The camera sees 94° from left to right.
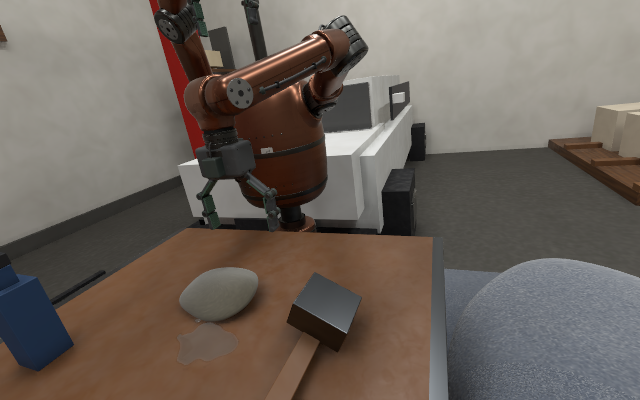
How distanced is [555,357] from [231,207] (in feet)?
6.686

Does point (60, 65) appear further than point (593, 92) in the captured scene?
No

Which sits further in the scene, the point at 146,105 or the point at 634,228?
the point at 146,105

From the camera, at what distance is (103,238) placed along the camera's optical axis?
363.7 cm

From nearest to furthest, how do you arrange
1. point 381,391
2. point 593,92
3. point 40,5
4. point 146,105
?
point 381,391 < point 40,5 < point 593,92 < point 146,105

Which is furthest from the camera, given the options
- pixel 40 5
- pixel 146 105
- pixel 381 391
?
pixel 146 105

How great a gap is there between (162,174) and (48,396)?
540.4cm

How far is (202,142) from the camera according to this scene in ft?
10.065

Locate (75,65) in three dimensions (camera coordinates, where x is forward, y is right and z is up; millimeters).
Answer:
(4070, -3338, 1836)

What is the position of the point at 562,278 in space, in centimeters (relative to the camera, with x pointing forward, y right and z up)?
(101.7, 82.7, -26.8)

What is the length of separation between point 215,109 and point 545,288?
1.130 meters

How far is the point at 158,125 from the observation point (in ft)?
17.317

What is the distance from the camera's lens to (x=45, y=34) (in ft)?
12.334

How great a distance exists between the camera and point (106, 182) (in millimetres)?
4443

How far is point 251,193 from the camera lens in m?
1.201

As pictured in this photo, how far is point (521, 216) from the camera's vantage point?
8.805ft

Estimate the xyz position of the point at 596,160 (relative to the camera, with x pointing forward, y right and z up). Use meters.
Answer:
(3.241, 3.005, 0.429)

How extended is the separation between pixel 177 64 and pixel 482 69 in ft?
13.904

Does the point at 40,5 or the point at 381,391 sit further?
the point at 40,5

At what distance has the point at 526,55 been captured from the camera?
4.289 m

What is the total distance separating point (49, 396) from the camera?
1.780ft

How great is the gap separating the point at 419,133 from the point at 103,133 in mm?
4797

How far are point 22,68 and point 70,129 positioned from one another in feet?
2.600
